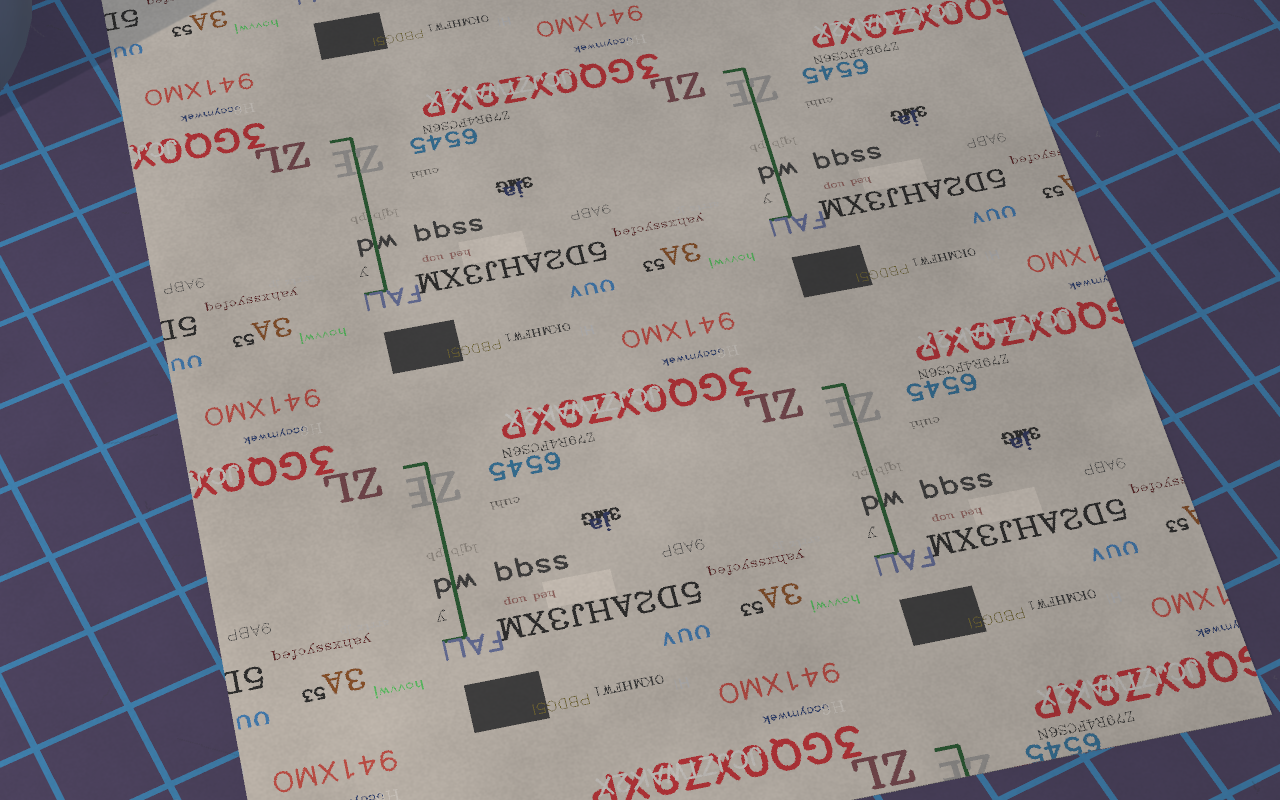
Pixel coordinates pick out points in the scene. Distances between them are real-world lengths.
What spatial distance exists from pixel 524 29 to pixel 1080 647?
210 millimetres

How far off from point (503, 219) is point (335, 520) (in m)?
0.089

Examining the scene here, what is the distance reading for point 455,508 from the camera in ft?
2.535

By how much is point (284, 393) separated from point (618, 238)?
8.5 cm

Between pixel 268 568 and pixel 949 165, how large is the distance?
0.611 ft

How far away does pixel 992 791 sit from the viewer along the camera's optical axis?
732 millimetres

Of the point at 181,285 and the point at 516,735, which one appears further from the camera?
the point at 181,285

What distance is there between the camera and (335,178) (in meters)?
0.826

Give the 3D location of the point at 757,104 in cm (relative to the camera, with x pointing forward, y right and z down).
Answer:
(83.7, 2.7, -6.9)

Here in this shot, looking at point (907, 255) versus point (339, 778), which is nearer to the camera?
point (339, 778)

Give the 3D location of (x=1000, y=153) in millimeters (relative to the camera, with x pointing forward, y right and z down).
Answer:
(828, 83, -57)

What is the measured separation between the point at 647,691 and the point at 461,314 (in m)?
0.107

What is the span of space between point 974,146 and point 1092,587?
4.81 inches

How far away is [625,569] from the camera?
0.763 metres

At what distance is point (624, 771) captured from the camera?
2.410 feet

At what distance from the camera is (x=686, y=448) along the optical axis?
2.563 ft

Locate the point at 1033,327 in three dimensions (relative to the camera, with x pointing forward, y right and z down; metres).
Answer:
(0.799, 0.088, -0.016)

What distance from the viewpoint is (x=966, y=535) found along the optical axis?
2.518ft

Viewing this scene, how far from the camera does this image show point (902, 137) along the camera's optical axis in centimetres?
83.1

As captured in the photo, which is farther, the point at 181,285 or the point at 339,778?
the point at 181,285

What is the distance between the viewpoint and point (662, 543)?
0.767m
